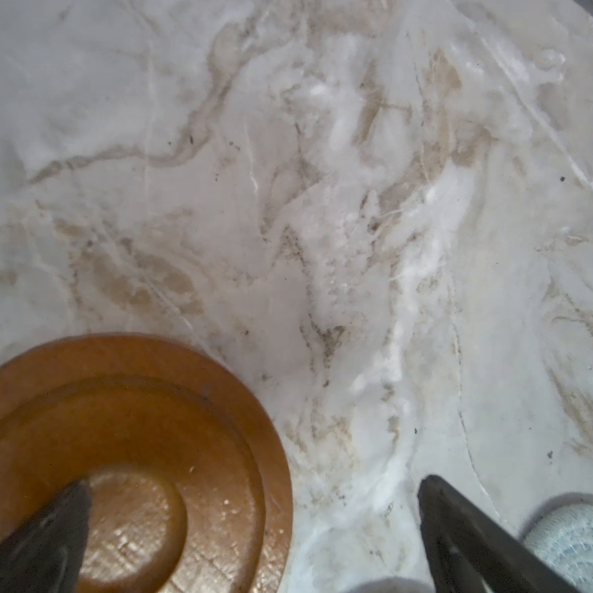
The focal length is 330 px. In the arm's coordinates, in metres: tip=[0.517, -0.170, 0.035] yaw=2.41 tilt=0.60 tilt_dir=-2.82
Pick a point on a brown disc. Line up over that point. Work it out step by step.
Brown disc: pixel (90, 451)
Where the gripper would land: (233, 483)
Gap right in the image ≈ -0.042 m
Gap up in the image ≈ 0.014 m
Image right, in the arm's axes = (cos(yaw), sin(yaw)) = (cos(2.41), sin(2.41)) = (-0.744, 0.668)
Image up, in the arm's axes = (-sin(yaw), cos(yaw)) = (-0.668, -0.744)
Move = gap right × image right + gap up × image up = -0.042 × (-0.744, 0.668) + 0.014 × (-0.668, -0.744) = (0.022, -0.038) m
Target = tip + move = (0.517, -0.170) + (0.022, -0.038) = (0.539, -0.208) m
Distance to move = √(0.022² + (-0.038)²) = 0.044 m
Lined up already (within 0.02 m)? 0.044 ≥ 0.02, so no
